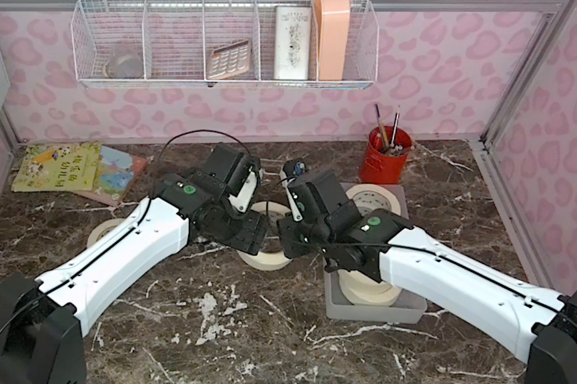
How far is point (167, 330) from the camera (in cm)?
92.7
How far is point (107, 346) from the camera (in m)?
0.908
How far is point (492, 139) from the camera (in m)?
1.250
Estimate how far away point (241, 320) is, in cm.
93.9
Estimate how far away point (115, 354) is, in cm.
90.0
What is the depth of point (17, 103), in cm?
119.0
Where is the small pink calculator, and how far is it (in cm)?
(231, 60), 95.8 cm
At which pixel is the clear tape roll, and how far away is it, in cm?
(117, 67), 95.0 cm
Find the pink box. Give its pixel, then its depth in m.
(331, 9), 0.828 m
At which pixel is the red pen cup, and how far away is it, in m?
(385, 156), 1.059 m
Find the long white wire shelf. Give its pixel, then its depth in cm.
(124, 31), 100.8 cm
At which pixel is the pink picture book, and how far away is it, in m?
(119, 171), 1.159 m
